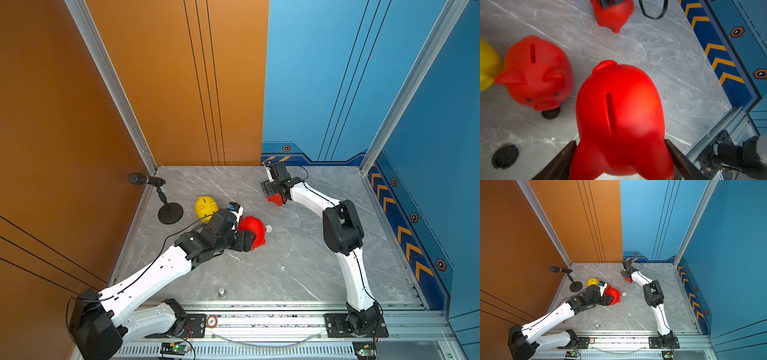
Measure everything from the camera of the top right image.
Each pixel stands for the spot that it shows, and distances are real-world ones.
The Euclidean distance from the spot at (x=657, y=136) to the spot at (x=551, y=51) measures 19 cm.
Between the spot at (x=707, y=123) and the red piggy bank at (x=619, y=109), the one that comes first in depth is the red piggy bank at (x=619, y=109).
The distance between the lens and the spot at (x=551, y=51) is 17 cm.
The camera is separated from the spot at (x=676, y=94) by 37 cm.
